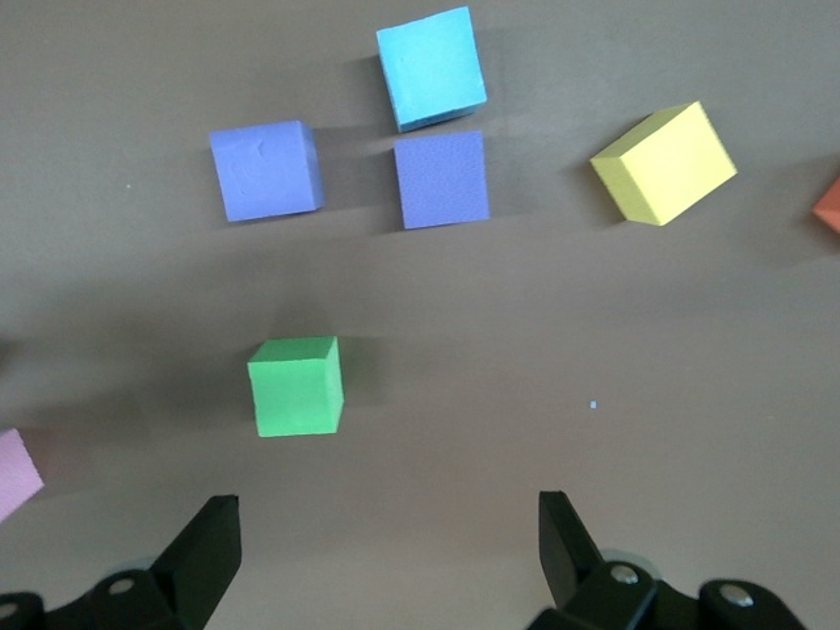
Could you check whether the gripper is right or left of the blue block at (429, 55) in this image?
Left.
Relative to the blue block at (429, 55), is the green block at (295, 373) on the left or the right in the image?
Left.
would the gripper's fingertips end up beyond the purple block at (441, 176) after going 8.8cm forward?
No.
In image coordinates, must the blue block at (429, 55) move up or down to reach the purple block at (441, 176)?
Down.
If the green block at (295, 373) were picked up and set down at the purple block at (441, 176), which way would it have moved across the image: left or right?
Right.
